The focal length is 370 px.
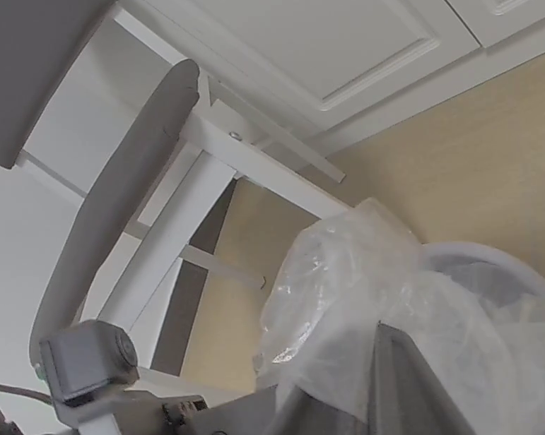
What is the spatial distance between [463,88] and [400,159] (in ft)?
0.616

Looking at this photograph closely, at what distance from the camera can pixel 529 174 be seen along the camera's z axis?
1.433 feet

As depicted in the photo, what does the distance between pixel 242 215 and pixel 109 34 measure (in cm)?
66.4

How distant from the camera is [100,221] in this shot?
1.117ft

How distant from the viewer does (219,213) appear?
1.302 m

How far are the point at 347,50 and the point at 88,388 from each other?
60.5 centimetres

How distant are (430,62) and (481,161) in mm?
198

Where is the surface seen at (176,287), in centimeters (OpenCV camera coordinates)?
(-30.0, 21.8, 116.9)

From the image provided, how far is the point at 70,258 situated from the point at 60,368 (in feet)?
0.773

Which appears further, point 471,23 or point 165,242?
point 471,23

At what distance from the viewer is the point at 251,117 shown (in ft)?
2.303

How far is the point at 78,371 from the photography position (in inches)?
5.95

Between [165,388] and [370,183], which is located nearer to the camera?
[165,388]

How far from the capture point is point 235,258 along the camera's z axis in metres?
1.103

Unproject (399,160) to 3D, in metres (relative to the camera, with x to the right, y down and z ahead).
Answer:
(0.251, -0.110, 0.694)

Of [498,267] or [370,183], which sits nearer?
[498,267]

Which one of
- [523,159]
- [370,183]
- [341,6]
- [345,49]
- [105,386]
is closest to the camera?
[105,386]

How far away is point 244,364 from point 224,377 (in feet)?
0.283

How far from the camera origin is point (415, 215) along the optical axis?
602 mm

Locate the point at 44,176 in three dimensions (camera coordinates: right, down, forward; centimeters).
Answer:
(-44.9, -6.3, 68.4)

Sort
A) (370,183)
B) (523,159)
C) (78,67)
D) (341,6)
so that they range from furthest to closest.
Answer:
(78,67) → (370,183) → (341,6) → (523,159)

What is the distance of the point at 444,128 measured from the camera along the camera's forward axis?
0.617 meters

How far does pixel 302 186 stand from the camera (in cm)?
38.4
